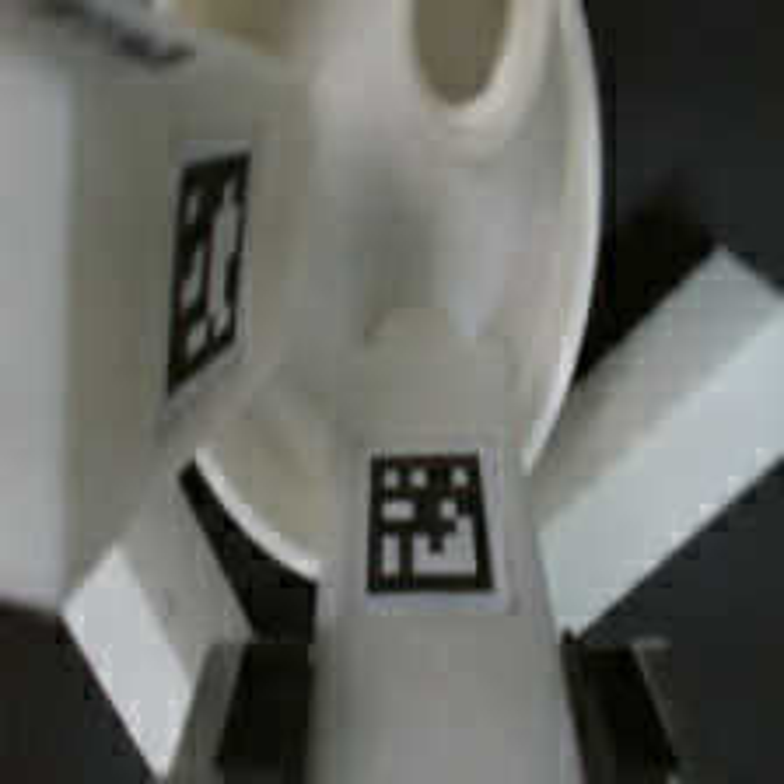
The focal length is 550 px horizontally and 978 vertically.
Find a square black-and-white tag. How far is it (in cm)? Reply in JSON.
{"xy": [432, 540], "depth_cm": 8.1}
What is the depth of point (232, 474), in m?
0.140
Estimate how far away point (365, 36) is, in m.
0.135
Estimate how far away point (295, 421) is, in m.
0.153
